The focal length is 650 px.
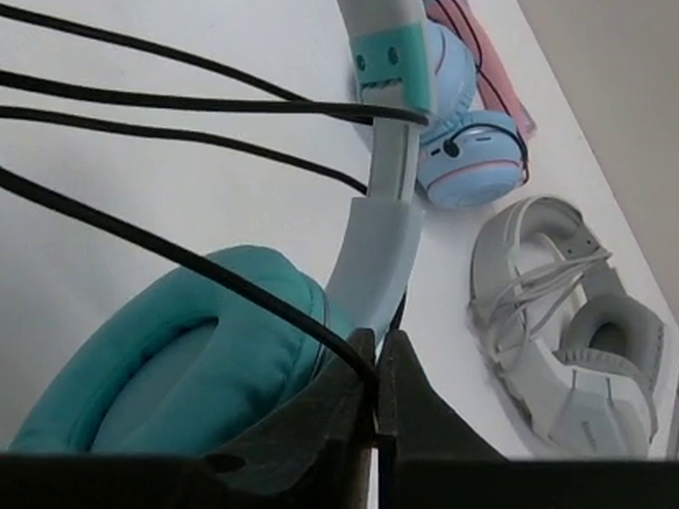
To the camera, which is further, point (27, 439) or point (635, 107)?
point (635, 107)

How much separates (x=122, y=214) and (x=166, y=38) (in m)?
0.107

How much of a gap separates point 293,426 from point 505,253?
41.6 centimetres

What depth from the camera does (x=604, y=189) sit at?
745 millimetres

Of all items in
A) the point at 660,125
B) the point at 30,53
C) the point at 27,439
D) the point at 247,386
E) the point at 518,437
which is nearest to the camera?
the point at 247,386

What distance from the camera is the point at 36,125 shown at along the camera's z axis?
0.298 meters

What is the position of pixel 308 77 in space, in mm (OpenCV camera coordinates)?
(-20, -116, 428)

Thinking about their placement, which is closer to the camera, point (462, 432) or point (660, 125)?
point (462, 432)

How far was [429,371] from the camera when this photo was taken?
1.446 ft

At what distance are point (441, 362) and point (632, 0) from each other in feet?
1.475

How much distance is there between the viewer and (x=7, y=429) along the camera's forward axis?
260 mm

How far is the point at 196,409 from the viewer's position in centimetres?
12.9

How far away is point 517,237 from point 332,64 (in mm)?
185

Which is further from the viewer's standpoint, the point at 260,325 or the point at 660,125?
the point at 660,125

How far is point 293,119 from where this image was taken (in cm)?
41.0

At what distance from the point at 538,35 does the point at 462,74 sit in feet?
1.129

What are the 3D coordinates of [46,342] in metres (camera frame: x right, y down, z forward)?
(-0.120, 0.036, 0.278)

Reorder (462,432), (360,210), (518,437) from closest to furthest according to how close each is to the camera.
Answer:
(462,432) < (360,210) < (518,437)

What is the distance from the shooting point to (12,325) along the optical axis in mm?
271

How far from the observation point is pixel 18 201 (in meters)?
0.285

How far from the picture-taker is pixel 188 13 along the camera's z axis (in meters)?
0.372

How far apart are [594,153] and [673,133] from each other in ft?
0.302

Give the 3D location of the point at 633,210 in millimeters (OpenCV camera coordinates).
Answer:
(363, -54, 764)
